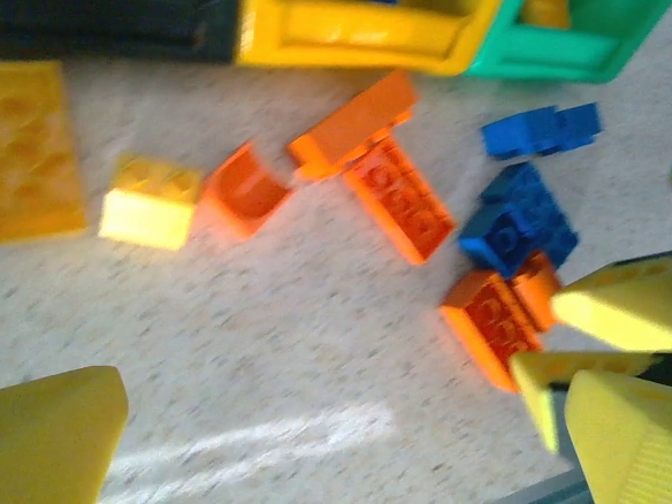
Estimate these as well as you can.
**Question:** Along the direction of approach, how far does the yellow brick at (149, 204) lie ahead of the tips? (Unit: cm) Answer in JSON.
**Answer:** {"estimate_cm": 8.8}

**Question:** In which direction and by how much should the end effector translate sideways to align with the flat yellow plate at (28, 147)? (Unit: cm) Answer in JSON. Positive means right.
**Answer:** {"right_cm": -11.6}

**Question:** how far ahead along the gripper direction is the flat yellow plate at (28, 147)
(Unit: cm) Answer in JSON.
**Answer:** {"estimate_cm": 8.8}

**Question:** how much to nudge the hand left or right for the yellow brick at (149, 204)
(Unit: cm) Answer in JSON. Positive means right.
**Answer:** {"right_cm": -7.6}

